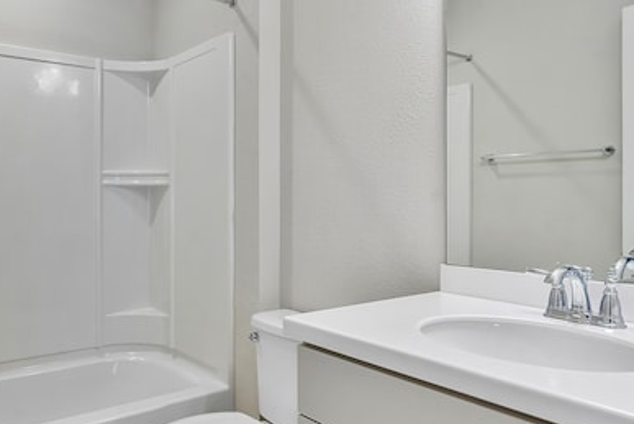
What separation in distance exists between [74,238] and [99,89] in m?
0.76

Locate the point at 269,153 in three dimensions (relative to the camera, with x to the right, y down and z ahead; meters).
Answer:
(-0.20, -0.24, 2.12)

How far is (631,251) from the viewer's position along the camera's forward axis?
4.16 feet

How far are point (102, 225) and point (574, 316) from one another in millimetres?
2146

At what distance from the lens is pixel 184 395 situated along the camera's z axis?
2076 mm

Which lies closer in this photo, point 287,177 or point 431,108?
point 431,108

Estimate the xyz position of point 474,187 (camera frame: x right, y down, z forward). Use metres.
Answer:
(0.43, -0.07, 1.55)

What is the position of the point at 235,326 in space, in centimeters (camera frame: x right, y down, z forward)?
(-35, 48, 223)

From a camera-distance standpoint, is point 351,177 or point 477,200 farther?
point 351,177

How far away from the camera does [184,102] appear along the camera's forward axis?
2.51 m

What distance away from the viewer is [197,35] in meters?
2.46

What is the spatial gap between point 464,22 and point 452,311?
0.81 m

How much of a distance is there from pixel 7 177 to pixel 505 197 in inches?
81.4

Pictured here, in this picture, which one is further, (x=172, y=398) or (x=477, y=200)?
(x=172, y=398)

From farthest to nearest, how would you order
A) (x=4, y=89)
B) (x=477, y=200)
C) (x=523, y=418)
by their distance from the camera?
(x=4, y=89)
(x=477, y=200)
(x=523, y=418)

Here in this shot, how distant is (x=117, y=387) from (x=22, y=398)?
0.43 metres

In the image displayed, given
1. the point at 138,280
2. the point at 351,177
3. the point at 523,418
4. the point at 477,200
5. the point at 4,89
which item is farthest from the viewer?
the point at 138,280

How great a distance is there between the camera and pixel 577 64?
1354 mm

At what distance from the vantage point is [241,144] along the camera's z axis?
2187 mm

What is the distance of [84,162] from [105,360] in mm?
982

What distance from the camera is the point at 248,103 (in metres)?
2.14

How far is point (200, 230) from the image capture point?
241 centimetres

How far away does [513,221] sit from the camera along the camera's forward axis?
1481 mm
